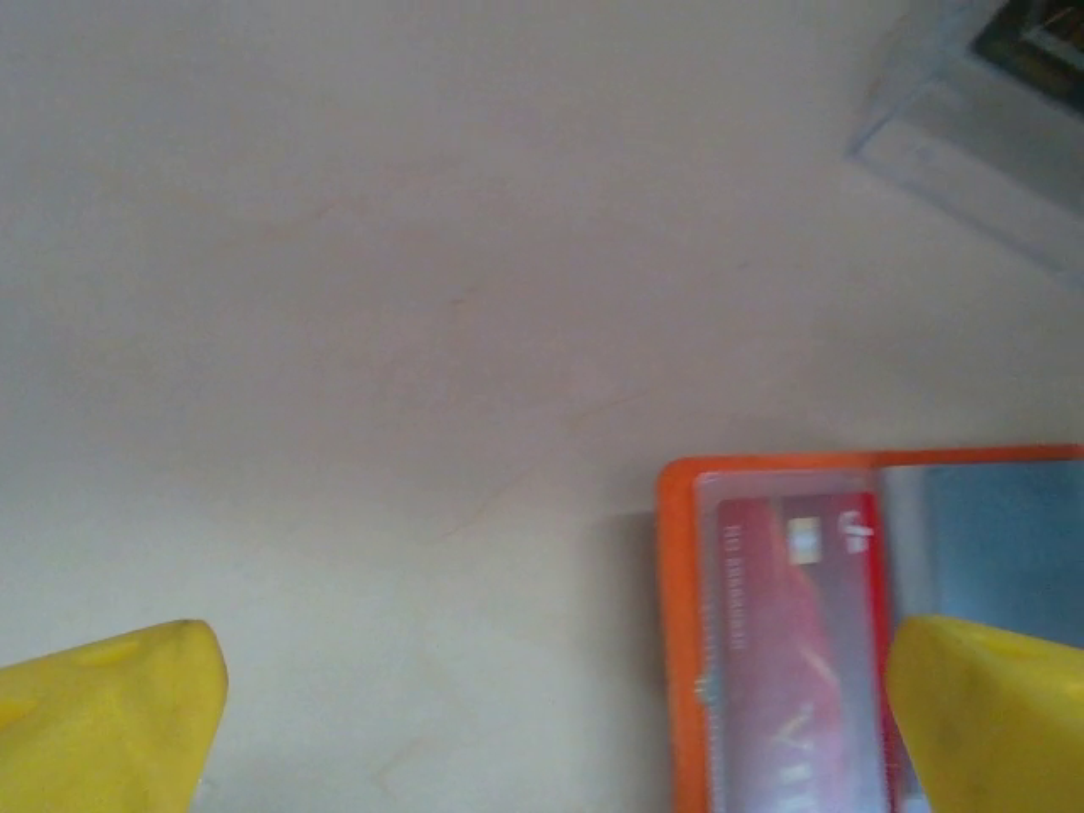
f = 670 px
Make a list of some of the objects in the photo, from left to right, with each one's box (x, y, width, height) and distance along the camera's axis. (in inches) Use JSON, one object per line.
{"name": "red bank card", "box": [713, 493, 178, 320], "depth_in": 6.0}
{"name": "clear plastic box", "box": [852, 0, 232, 285], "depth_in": 8.0}
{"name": "blue card", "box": [925, 461, 159, 186], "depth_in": 7.1}

